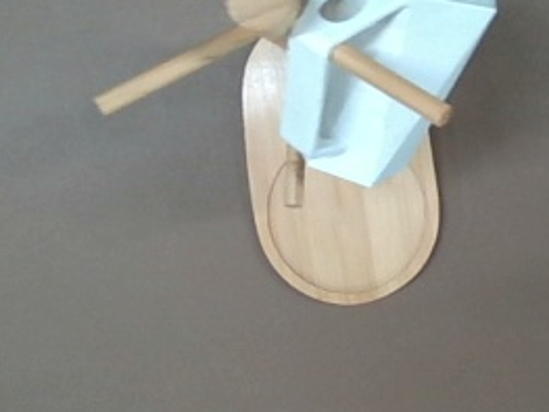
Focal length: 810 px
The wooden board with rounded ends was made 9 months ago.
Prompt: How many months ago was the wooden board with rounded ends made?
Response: The wooden board was made 9 months ago.

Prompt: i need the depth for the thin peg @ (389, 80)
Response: The camera's distance to the thin peg @ (389, 80) comes out to 322 mm.

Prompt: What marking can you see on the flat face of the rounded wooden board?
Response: A thin curved outline and faint wood grain

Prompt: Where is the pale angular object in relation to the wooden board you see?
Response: The pale angular object is over the upper part of the wooden board, covering some of it.

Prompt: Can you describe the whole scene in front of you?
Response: I'm looking at a plain grey-brown surface with a light wooden board or tray that has rounded ends. Over it is a pale, angular object, with several wooden rods and a rounded wooden piece around it. The upper items are partly cut off by the top of the view.

